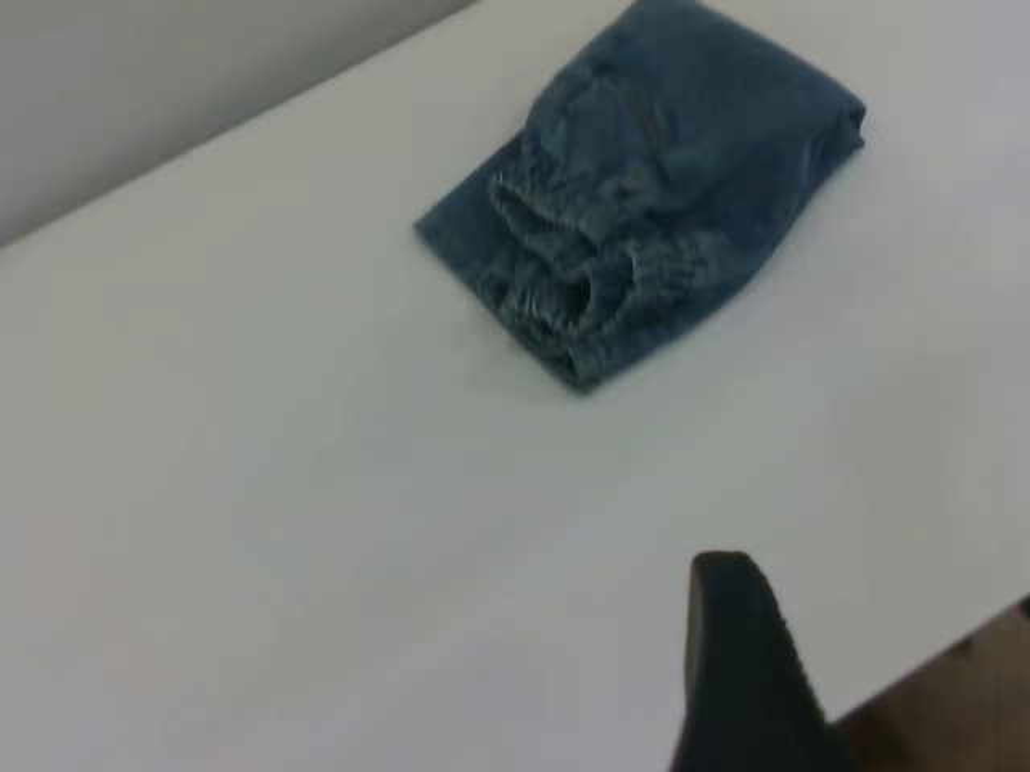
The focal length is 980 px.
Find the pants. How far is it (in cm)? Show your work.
Position in the image: (659, 177)
Endpoints: (508, 331), (776, 45)
Apparent span = √((776 − 508)² + (331 − 45)²) = 392 px
Actual span ≈ 26.4 cm
Depth = focal length × actual span ÷ apparent span = 980 × 26.4 ÷ 392 = 66.0 cm
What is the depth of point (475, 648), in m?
0.520
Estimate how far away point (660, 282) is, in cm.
60.0
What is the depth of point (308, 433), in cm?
60.1
